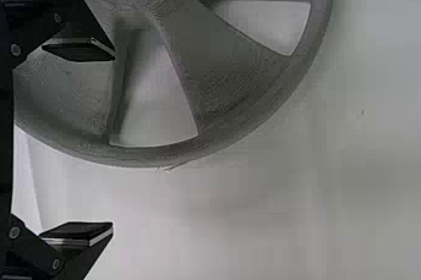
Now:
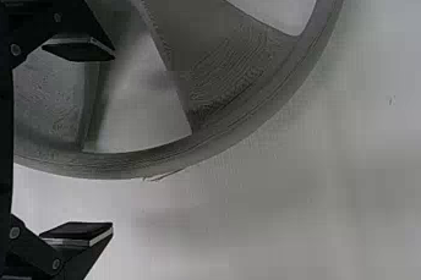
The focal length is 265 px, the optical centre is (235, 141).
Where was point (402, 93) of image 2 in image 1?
[372, 105]
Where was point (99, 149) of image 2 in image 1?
[122, 143]
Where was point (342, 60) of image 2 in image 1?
[324, 75]
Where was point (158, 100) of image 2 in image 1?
[171, 105]
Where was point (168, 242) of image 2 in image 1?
[178, 219]
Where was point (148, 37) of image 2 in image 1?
[164, 51]
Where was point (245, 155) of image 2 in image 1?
[241, 152]
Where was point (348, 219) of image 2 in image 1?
[322, 206]
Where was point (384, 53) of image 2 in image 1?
[361, 70]
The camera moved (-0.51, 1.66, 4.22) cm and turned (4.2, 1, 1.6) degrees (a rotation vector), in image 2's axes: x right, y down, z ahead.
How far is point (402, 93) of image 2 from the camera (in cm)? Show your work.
Match in image 1: (372, 105)
Lens distortion: small
Without the rotation = (372, 105) rotated by (-4.2, -1, -1.6) degrees = (364, 121)
Shift in x = 364 - 402 = -38 px
Pixels from centre = 364 - 235 = 129 px
Depth = (focal length * move right - pixels from centre * move ahead) / shift = (265 * (-0.51) - 129 * 4.22) / (-38) = (-135.15 - 544.38) / (-38) = -679.53 / (-38) = 17.9 cm
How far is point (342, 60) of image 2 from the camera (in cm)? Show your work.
Match in image 1: (324, 75)
Lens distortion: small
Without the rotation = (324, 75) rotated by (-4.2, -1, -1.6) degrees = (316, 93)
Shift in y = 93 - 60 = 33 px
Pixels from centre = 93 - 141 = -48 px
Depth = (focal length * move down - pixels from centre * move ahead) / shift = (265 * 1.66 - (-48) * 4.22) / 33 = (439.9 - (-202.56)) / 33 = 642.46 / 33 = 19.5 cm
